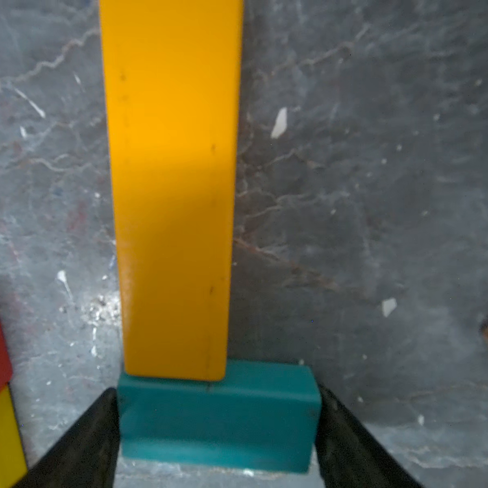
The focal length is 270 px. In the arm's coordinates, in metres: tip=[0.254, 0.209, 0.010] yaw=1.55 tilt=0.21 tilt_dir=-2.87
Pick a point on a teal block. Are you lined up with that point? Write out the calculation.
Teal block: pixel (217, 414)
Where the gripper would land: (226, 400)
Error right in the picture ≈ -0.002 m
Error up in the picture ≈ 0.008 m (as if seen from straight overhead; perspective puts the point's pixel below the landing spot)
Picture right, in the arm's axes = (cos(yaw), sin(yaw)) = (cos(1.55), sin(1.55)) = (0.021, 1.000)
Picture up, in the arm's axes = (-sin(yaw), cos(yaw)) = (-1.000, 0.021)
Move = error right · picture right + error up · picture up = -0.002 · (0.021, 1.000) + 0.008 · (-1.000, 0.021) = (-0.008, -0.002) m
Goal = tip + move = (0.254, 0.209) + (-0.008, -0.002) = (0.246, 0.207) m
Length of the move = √((-0.008)² + (-0.002)²) = 0.008 m
Lined up (within 0.02 m)? 0.008 < 0.02, so yes
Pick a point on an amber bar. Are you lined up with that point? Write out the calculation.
Amber bar: pixel (170, 190)
Where the gripper would land: (226, 400)
Error right in the picture ≈ -0.013 m
Error up in the picture ≈ 0.069 m
Picture right, in the arm's axes = (cos(yaw), sin(yaw)) = (cos(1.55), sin(1.55)) = (0.021, 1.000)
Picture up, in the arm's axes = (-sin(yaw), cos(yaw)) = (-1.000, 0.021)
Move = error right · picture right + error up · picture up = -0.013 · (0.021, 1.000) + 0.069 · (-1.000, 0.021) = (-0.069, -0.012) m
Goal = tip + move = (0.254, 0.209) + (-0.069, -0.012) = (0.185, 0.197) m
Length of the move = √((-0.069)² + (-0.012)²) = 0.070 m
Lined up (within 0.02 m)? 0.070 ≥ 0.02, so no
